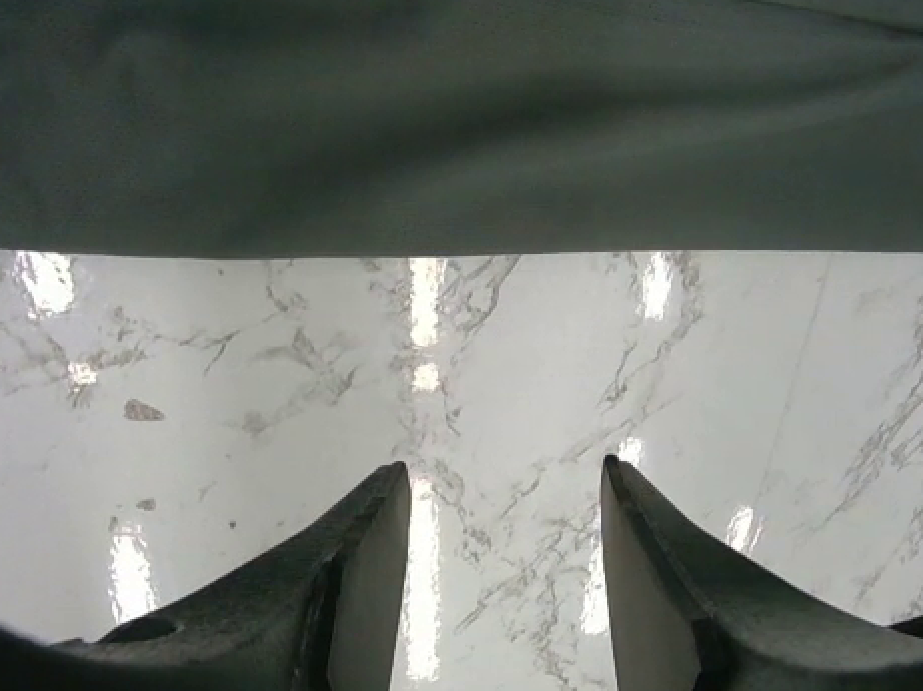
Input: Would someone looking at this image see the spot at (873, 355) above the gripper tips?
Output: Yes.
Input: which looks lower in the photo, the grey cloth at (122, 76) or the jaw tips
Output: The jaw tips.
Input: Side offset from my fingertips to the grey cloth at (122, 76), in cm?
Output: Left by 8.6 centimeters.
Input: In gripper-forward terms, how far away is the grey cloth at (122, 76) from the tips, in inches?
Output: 3.4 inches.
